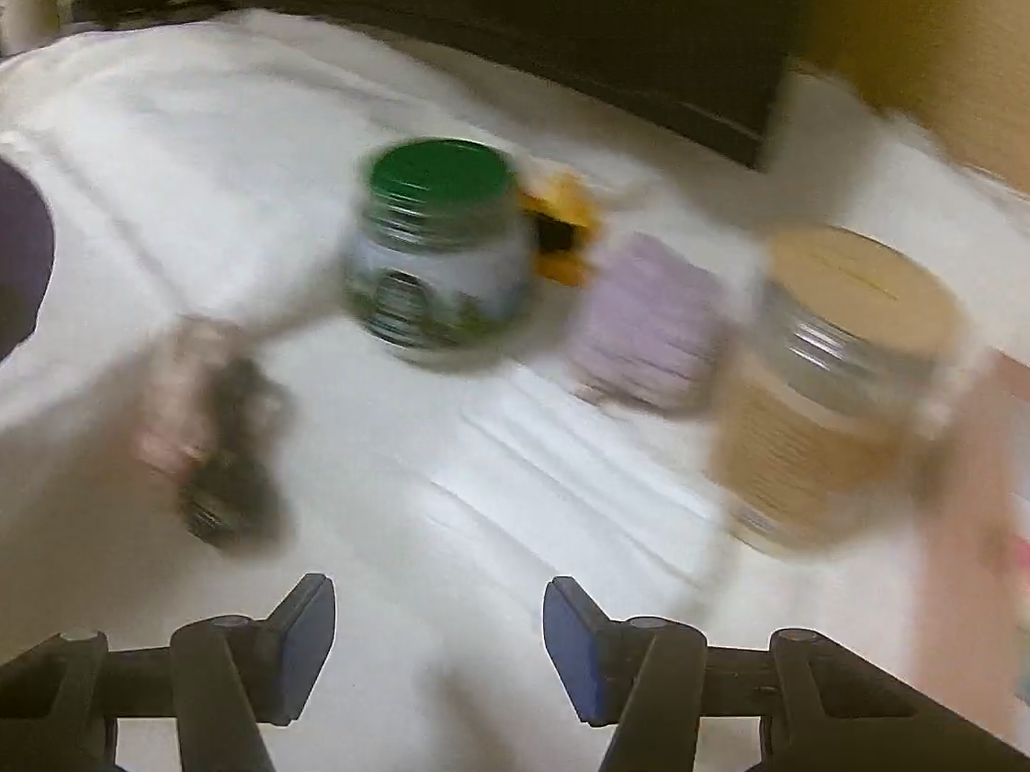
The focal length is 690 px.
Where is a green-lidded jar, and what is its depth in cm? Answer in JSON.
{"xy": [438, 250], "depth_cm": 26.9}
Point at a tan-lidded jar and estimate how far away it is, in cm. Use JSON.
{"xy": [843, 388], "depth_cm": 18.4}
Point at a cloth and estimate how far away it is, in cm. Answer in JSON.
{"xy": [209, 158], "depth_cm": 39.8}
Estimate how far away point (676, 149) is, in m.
0.368
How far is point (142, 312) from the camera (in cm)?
33.4
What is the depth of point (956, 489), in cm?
21.8
